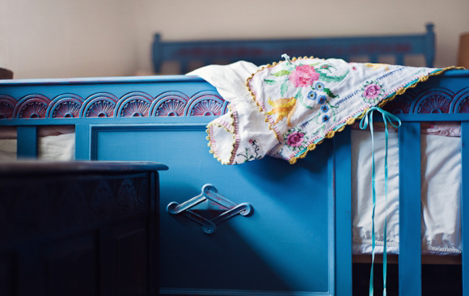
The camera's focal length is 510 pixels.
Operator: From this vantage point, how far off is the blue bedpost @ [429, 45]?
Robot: Roughly 8.1 ft.
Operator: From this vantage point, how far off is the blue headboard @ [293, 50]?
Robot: Roughly 8.3 ft.
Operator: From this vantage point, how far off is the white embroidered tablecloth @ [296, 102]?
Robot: Roughly 4.4 ft.
